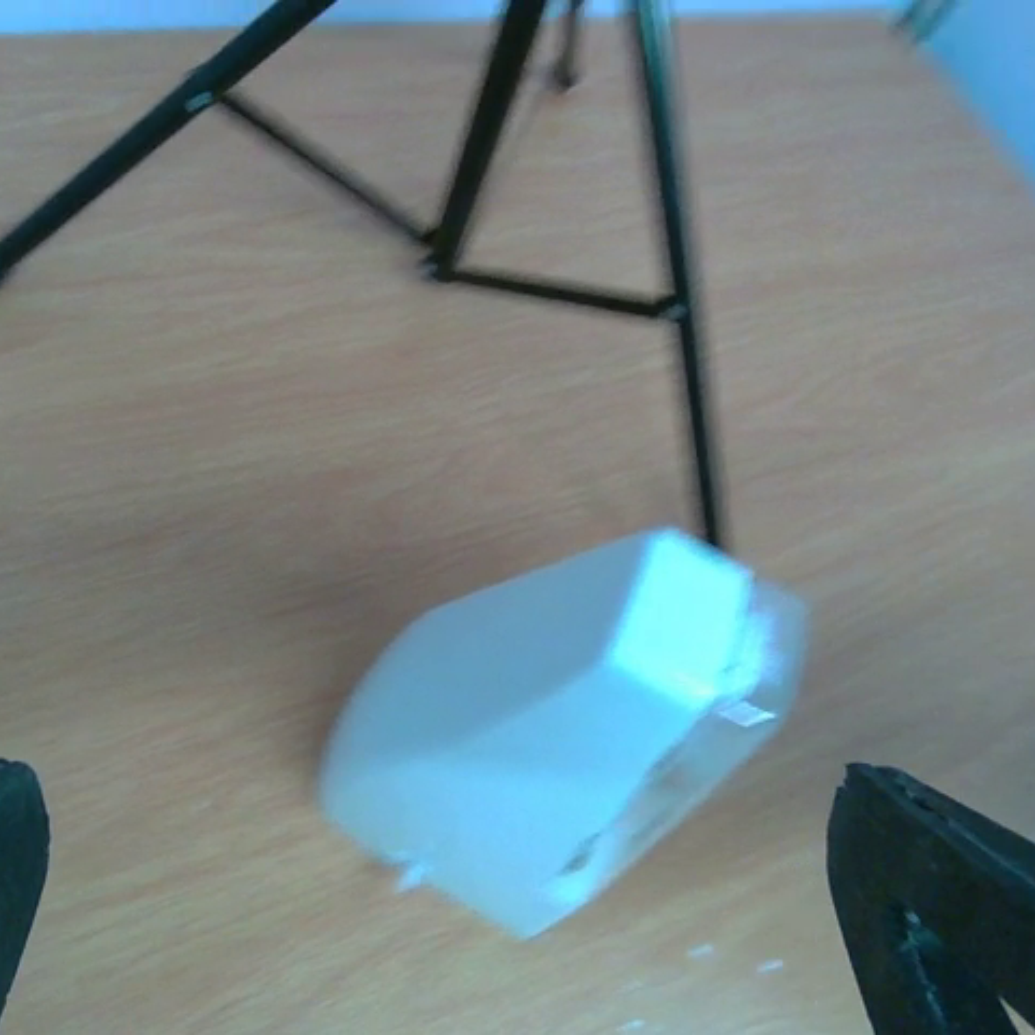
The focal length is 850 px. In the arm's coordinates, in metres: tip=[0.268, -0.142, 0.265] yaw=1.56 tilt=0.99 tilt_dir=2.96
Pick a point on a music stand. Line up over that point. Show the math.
Music stand: at (210, 87)
Going straight down, the gripper lands at: (266, 930)
Offset right in the image ~ -0.064 m
Offset up in the image ~ 0.290 m
Image right, in the arm's axes = (cos(yaw), sin(yaw)) = (cos(1.56), sin(1.56)) = (0.011, 1.000)
Image up, in the arm's axes = (-sin(yaw), cos(yaw)) = (-1.000, 0.011)
Move = offset right * image right + offset up * image up = -0.064 * (0.011, 1.000) + 0.290 * (-1.000, 0.011) = (-0.291, -0.061) m
Target = tip + move = (0.268, -0.142) + (-0.291, -0.061) = (-0.023, -0.203) m
Distance to move = sqrt((-0.291)**2 + (-0.061)**2) = 0.297 m
Lined up before moving (within 0.02 m)? 0.297 >= 0.02, so no
